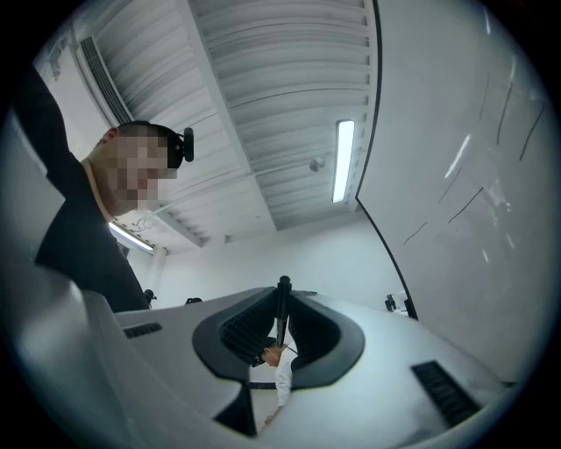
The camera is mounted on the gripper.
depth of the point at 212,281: 8 ft
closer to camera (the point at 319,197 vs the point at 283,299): The point at 283,299
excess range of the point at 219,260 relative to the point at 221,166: 4 ft
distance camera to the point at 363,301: 6 ft
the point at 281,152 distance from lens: 5 ft
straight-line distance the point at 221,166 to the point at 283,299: 6 ft
